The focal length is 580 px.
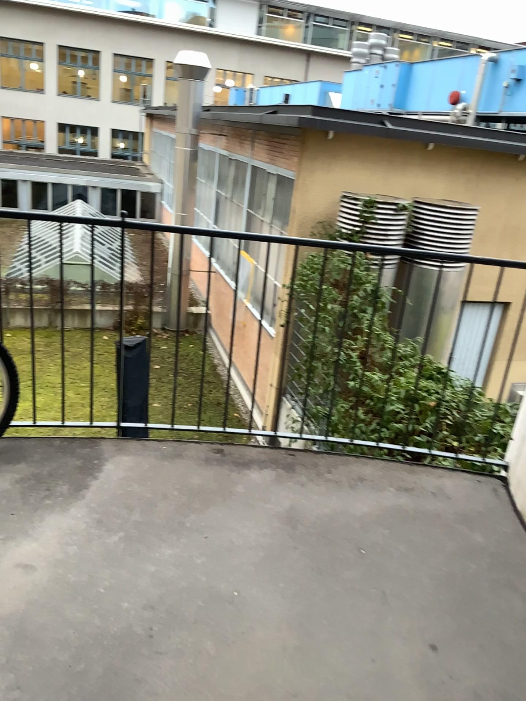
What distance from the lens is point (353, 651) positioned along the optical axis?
5.78 ft

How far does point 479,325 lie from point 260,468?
3.91ft

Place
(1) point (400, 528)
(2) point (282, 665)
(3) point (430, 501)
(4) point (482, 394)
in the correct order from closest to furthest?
1. (2) point (282, 665)
2. (1) point (400, 528)
3. (3) point (430, 501)
4. (4) point (482, 394)

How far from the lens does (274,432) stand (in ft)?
9.36

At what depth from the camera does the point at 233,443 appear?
281 cm

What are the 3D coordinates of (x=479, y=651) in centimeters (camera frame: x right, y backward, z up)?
(68, -181, -96)

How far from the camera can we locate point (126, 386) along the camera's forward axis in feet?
8.89

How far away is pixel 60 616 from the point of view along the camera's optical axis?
1.75m

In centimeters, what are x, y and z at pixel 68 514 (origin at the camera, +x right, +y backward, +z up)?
(-73, -219, -65)

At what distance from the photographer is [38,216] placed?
98.3 inches

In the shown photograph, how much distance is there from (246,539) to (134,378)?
3.11 feet

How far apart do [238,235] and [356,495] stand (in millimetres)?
1252

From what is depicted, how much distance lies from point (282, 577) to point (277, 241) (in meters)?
1.35

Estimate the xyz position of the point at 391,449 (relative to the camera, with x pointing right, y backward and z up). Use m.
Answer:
(0.63, -2.84, -0.52)

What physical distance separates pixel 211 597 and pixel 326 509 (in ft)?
2.27

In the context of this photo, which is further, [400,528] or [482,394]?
[482,394]

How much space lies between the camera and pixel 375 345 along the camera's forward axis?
2.73 metres

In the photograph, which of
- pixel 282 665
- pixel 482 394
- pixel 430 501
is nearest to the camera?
pixel 282 665

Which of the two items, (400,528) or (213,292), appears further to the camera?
(213,292)

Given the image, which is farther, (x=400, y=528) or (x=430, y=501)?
(x=430, y=501)

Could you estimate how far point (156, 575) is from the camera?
1.96 meters

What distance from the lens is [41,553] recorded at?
1984 mm

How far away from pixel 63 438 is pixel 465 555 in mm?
1800
